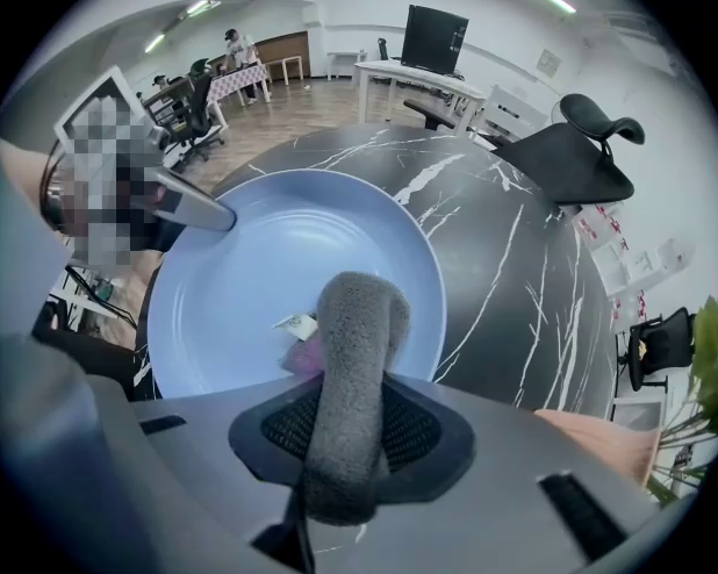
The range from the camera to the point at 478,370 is 13.3 cm.
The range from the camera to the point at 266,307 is 14.0 cm.
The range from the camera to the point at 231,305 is 13.8 cm.
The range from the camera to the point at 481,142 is 87.3 cm.
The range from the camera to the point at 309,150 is 22.5 cm.
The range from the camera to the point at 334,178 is 16.0 cm.
